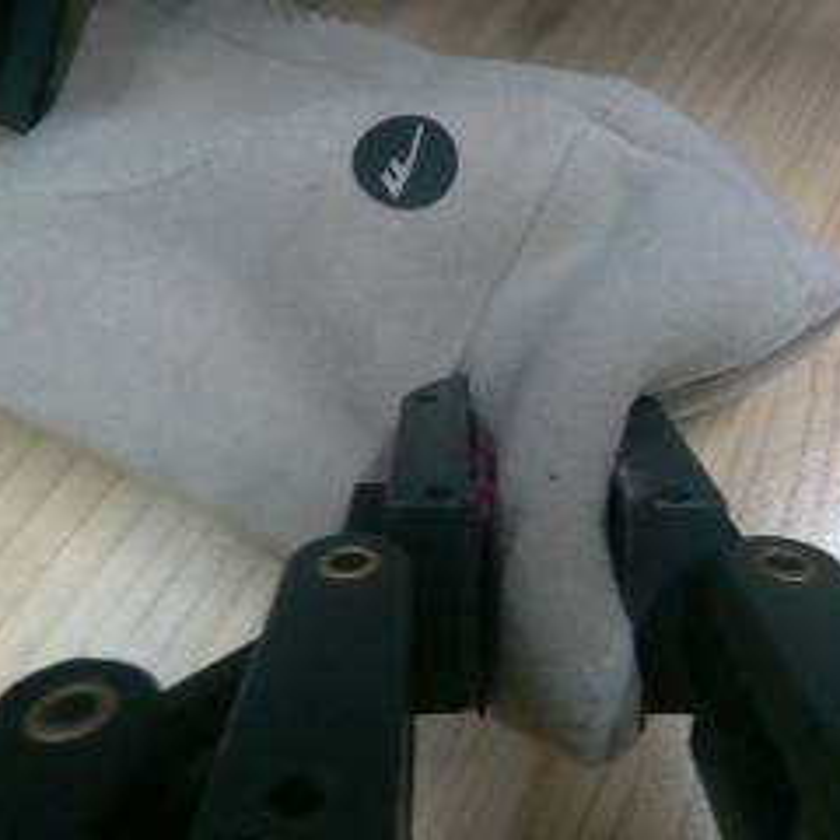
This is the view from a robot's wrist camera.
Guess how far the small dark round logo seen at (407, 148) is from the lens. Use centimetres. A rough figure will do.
13 cm or so.

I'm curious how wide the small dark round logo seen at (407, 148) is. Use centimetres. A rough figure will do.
Roughly 2 cm.

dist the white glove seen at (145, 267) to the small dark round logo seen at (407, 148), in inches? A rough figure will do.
About 2 in, straight-line.

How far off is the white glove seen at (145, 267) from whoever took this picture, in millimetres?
131 mm, roughly.

